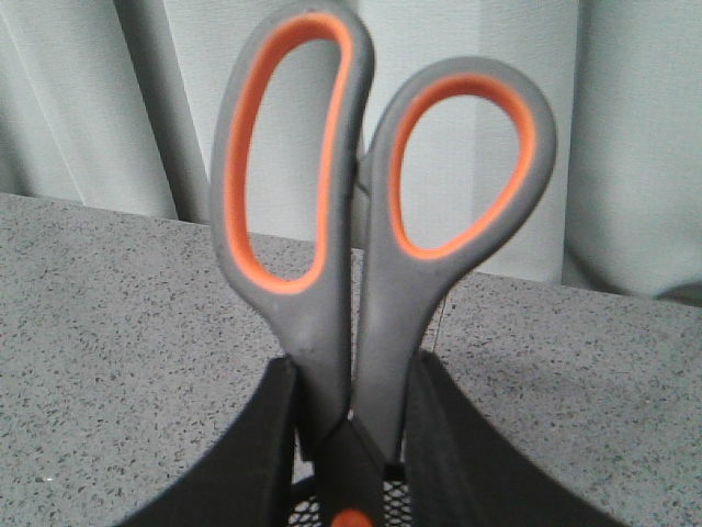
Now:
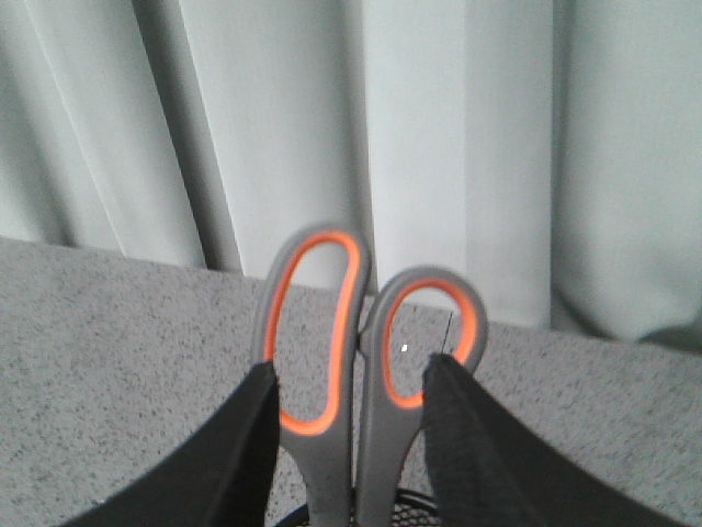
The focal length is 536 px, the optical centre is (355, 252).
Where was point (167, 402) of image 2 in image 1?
[129, 365]
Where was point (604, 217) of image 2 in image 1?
[629, 157]
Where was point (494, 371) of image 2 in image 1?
[503, 329]
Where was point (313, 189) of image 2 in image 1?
[297, 125]
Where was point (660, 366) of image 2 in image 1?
[688, 323]
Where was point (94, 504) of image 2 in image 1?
[40, 483]
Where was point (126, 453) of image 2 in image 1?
[79, 424]
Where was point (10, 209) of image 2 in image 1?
out of view
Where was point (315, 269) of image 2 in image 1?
[300, 220]
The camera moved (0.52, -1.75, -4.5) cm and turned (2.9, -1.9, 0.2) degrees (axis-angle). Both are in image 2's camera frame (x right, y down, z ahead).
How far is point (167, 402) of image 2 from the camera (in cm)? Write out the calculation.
In image 1: (129, 365)
Lens distortion: small
With the camera's turn undone = (129, 365) rotated by (-2.9, 1.9, -0.2) degrees = (148, 393)
Disparity in x = 148 − 167 = -19 px
Pixels from centre = 148 − 355 = -207 px
Depth = (focal length × move right − pixels from centre × move ahead) / disparity = (536 × 0.52 − (-207) × (-4.5)) / (-19) = (278.72 − 931.5) / (-19) = -652.78 / (-19) = 34.4 cm
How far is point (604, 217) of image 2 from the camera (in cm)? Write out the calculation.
In image 1: (629, 157)
Lens distortion: small
With the camera's turn undone = (629, 157) rotated by (-2.9, 1.9, -0.2) degrees = (649, 182)
Disparity in x = 649 − 604 = 45 px
Pixels from centre = 649 − 355 = 294 px
Depth = (focal length × move right − pixels from centre × move ahead) / disparity = (536 × 0.52 − 294 × (-4.5)) / 45 = (278.72 − (-1323)) / 45 = 1601.72 / 45 = 35.6 cm
